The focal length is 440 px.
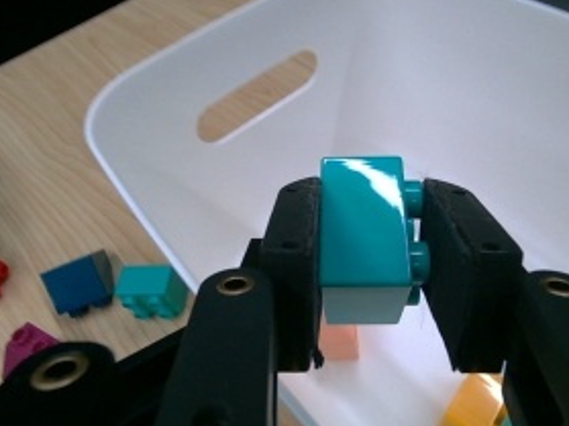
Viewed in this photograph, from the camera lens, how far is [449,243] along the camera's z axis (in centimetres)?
8.2

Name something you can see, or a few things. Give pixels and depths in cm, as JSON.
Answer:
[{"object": "orange brick", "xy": [470, 410], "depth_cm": 19.4}, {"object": "white bin", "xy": [557, 131], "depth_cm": 20.5}, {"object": "peach brick", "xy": [341, 343], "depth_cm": 24.3}]

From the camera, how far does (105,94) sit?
0.189 m

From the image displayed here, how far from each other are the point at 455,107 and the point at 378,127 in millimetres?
65

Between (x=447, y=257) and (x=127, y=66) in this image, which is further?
(x=127, y=66)

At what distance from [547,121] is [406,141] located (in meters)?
0.105

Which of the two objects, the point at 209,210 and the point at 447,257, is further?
the point at 209,210

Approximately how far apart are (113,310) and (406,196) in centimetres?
25.3

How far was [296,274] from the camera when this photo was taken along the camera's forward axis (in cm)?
7.5

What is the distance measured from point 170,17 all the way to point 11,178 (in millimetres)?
249

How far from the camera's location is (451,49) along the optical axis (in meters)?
0.227

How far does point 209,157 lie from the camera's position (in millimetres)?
248

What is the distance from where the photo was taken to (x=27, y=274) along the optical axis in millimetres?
336

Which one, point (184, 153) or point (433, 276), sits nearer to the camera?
point (433, 276)

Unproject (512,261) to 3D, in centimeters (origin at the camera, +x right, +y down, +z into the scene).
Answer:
(3.8, 0.8, 7.0)

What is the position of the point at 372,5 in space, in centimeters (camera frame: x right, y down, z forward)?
(5.0, -11.8, 24.4)

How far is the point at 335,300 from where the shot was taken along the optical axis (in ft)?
0.321

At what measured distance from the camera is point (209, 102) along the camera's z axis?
229mm
